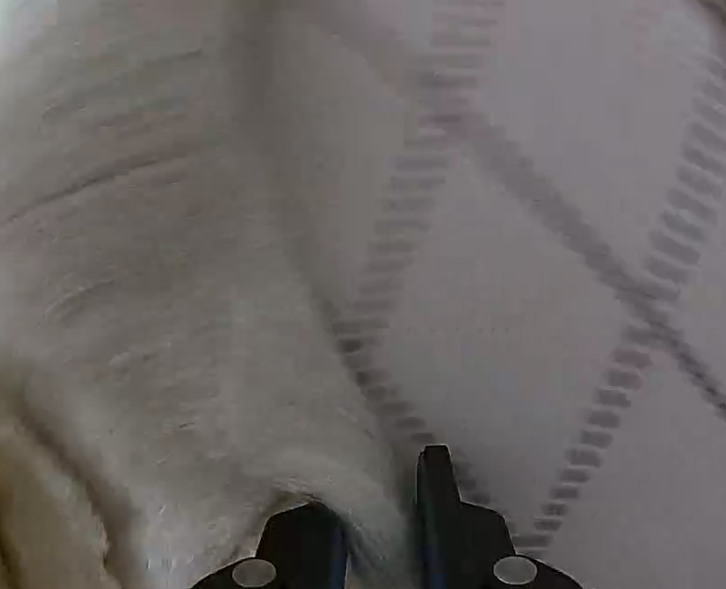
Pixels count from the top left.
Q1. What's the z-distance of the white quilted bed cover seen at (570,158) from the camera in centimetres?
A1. 11.0 centimeters

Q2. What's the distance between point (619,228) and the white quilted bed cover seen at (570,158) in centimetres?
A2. 1.9 centimeters

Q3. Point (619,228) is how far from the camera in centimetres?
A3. 10.8 centimeters

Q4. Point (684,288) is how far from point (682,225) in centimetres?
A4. 1.3 centimeters

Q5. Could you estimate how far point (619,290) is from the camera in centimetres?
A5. 10.9 centimeters

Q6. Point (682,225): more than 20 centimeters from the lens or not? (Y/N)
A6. N

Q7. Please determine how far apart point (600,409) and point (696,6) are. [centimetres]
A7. 9.6 centimeters

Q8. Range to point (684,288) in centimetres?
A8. 10.4 centimeters

